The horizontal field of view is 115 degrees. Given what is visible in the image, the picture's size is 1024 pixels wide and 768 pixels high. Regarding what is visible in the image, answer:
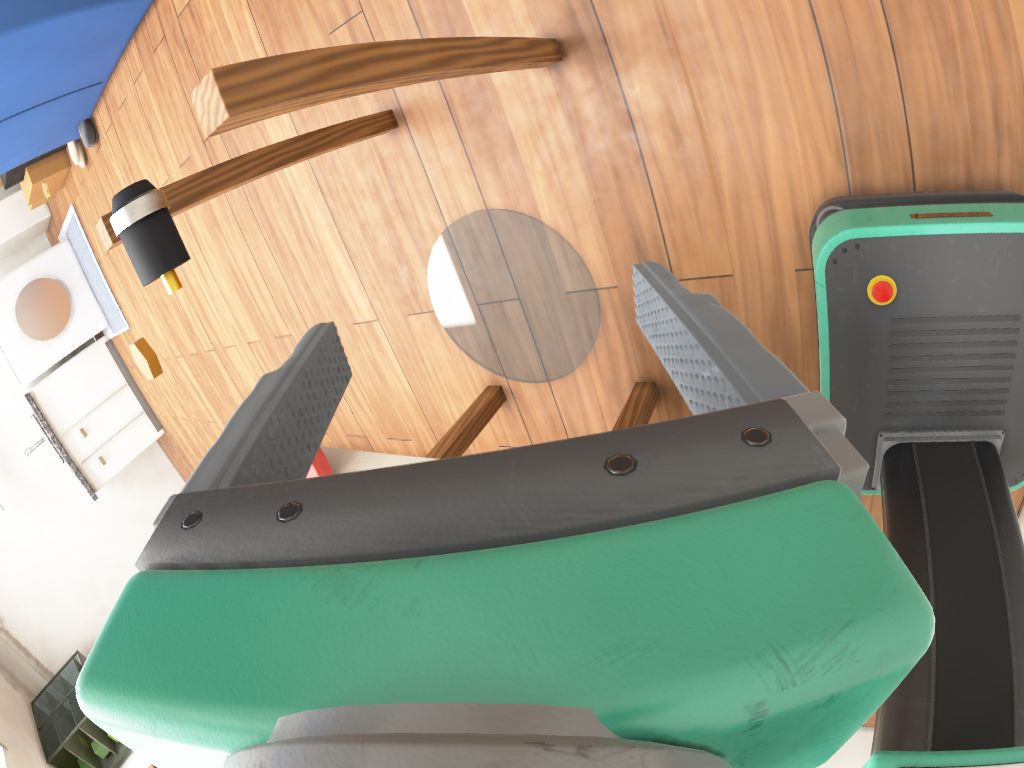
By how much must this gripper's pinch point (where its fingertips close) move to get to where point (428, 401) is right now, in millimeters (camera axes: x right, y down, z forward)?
(-262, 80, 1460)

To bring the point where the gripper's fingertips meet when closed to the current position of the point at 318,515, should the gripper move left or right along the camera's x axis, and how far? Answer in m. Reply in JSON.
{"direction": "left", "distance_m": 0.019}

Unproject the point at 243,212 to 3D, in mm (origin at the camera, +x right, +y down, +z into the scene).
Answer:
(-949, -606, 1560)

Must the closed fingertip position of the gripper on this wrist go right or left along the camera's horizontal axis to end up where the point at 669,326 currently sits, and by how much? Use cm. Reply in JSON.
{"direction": "right", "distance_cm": 5.4}

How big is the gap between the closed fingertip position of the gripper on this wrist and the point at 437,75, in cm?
56.4

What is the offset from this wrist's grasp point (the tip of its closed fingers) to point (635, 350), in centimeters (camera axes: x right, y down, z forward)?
(29.9, -5.5, 98.7)

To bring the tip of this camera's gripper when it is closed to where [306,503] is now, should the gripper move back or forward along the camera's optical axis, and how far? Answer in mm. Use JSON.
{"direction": "back", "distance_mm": 111}

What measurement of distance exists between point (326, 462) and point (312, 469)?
1.6 cm

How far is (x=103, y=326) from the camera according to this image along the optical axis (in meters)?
2.988

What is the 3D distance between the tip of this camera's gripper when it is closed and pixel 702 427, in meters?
0.121

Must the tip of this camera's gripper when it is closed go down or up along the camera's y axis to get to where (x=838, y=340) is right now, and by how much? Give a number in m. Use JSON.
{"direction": "up", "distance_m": 0.044}

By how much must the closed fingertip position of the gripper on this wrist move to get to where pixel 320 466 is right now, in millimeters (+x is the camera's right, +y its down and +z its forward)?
(-180, 105, 293)

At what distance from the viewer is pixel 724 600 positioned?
0.152 feet

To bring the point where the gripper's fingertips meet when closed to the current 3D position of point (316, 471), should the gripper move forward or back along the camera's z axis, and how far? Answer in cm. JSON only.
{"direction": "forward", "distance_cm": 28.9}

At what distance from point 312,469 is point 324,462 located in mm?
14

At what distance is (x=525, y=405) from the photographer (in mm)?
1445

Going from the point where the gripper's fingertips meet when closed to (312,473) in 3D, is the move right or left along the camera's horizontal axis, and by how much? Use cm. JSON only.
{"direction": "left", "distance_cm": 19.1}

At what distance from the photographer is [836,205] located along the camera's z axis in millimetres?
686

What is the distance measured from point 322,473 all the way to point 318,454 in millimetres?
21

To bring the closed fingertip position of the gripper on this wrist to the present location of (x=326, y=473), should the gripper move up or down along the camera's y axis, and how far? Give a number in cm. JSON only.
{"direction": "down", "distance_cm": 11.4}
